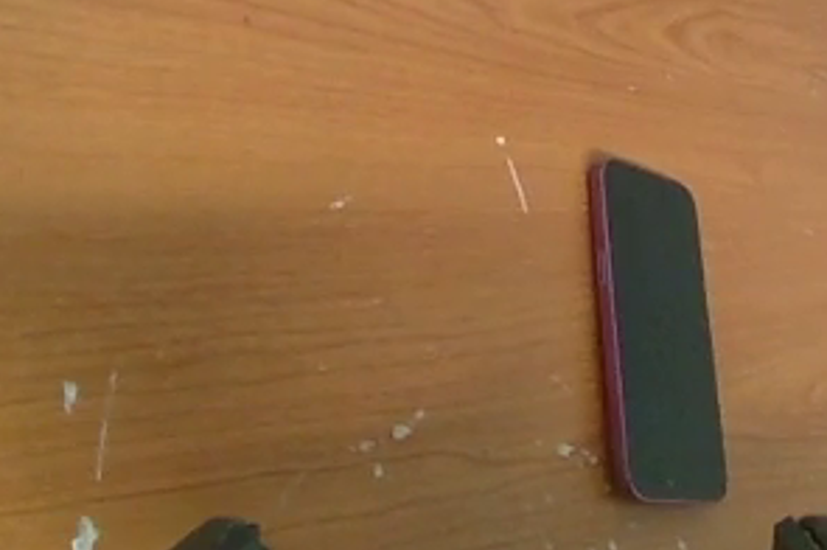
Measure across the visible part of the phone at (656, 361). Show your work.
Physical size ≈ 14.5 cm
Edge pixels: (635, 166), (672, 500)
Apparent size = √((672 − 635)² + (500 − 166)²) = 336 px
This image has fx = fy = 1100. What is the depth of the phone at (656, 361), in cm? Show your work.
Distance from the camera = focal length × physical size ÷ apparent size = 1100 × 14.5 ÷ 336 = 47.5 cm
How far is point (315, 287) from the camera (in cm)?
36.1
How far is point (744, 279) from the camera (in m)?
0.551
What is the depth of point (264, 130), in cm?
36.3
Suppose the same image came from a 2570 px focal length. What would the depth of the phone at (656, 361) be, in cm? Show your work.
Distance from the camera = focal length × physical size ÷ apparent size = 2570 × 14.5 ÷ 336 = 110.9 cm
